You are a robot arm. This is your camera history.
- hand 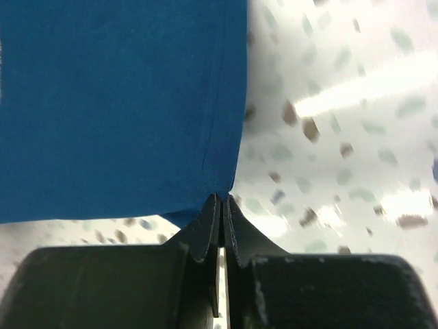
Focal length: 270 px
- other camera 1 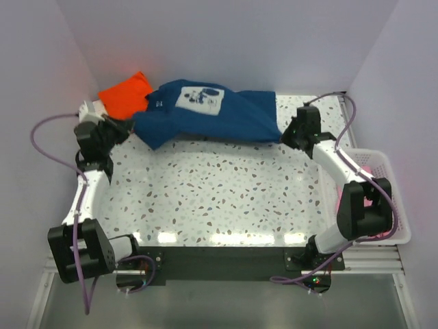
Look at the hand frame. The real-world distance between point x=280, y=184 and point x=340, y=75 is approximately 10.7 centimetres.
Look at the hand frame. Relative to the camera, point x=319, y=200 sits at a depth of 24.4 centimetres.
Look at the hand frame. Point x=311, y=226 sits 25.1 centimetres from the camera.
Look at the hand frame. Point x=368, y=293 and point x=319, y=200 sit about 22.5 centimetres from each other.
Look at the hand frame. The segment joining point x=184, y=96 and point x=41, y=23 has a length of 16.7 centimetres.
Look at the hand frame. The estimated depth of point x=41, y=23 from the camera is 25.6 centimetres.
